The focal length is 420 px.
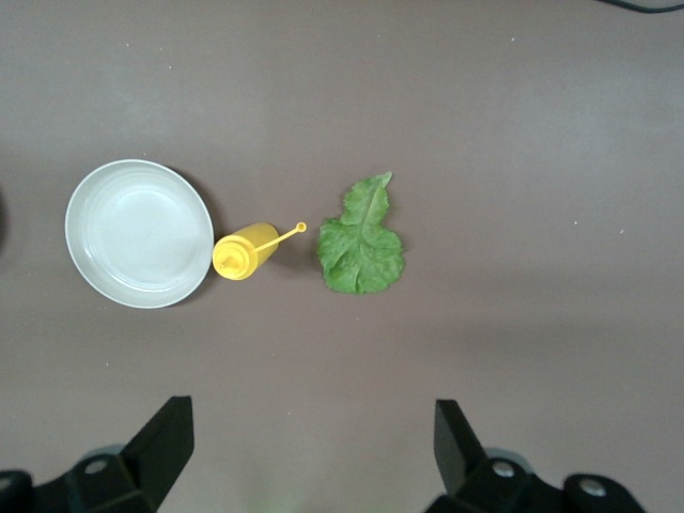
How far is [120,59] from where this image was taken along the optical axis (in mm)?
525

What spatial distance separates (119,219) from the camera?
0.560 meters

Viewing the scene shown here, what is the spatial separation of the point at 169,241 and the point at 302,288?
0.636 feet

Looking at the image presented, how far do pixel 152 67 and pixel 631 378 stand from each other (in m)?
0.786

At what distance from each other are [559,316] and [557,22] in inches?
15.02

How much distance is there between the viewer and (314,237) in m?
0.564

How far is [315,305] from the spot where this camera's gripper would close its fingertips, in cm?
42.0

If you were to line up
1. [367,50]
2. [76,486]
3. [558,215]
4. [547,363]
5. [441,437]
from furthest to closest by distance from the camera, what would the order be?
[547,363] → [558,215] → [367,50] → [441,437] → [76,486]

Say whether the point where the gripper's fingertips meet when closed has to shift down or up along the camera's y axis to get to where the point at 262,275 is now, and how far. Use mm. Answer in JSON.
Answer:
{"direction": "up", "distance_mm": 36}

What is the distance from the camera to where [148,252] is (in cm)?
56.8

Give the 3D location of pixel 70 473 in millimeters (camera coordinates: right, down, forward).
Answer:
(-70, 55, 104)

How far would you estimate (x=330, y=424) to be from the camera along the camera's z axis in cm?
61.8

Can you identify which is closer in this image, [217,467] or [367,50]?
[367,50]

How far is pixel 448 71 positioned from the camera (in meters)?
0.518

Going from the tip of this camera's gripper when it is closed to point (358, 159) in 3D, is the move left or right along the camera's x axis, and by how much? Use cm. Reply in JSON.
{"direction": "right", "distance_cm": 2.9}

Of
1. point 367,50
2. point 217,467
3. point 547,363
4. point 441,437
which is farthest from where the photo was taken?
point 217,467

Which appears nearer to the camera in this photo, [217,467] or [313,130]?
[313,130]

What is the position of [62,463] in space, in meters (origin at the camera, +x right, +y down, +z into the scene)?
(-0.442, 0.321, 0.642)

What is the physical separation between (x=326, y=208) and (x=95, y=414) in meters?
0.472

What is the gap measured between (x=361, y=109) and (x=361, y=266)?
8.02 inches

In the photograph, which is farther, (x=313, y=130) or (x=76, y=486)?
(x=313, y=130)

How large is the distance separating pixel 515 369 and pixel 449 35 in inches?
18.09

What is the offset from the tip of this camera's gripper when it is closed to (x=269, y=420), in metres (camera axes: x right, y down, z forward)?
(-0.102, 0.184, 0.456)

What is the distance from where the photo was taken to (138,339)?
0.599 m

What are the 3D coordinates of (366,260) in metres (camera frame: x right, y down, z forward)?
(0.028, 0.003, 0.554)

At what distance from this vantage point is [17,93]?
1.757 ft

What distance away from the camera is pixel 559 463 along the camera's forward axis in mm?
622
